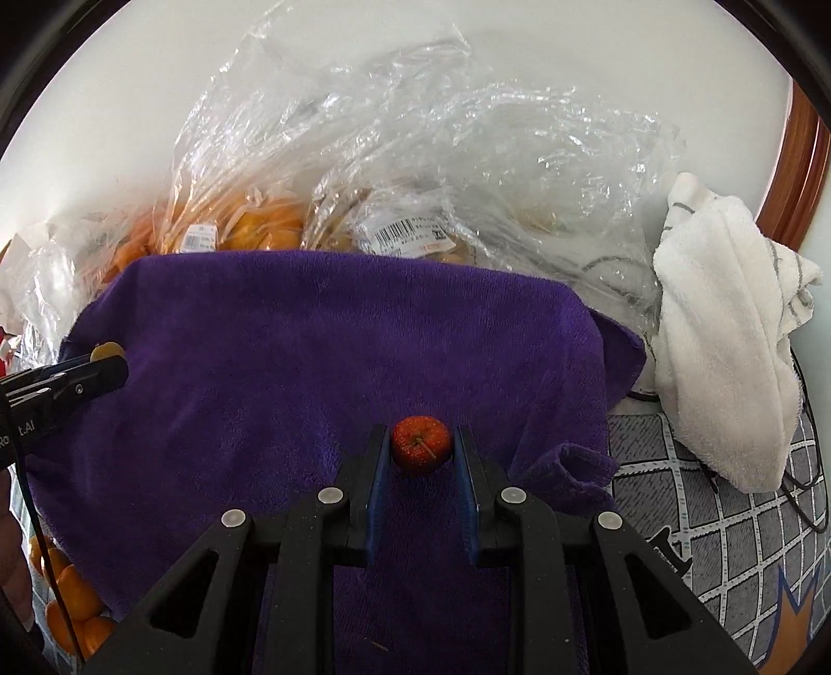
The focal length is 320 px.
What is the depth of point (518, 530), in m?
0.065
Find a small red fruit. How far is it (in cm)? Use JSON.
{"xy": [422, 444], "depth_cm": 11.2}
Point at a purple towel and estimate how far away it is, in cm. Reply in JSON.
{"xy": [266, 364], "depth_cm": 15.9}
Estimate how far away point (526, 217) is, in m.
0.208
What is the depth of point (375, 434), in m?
0.110
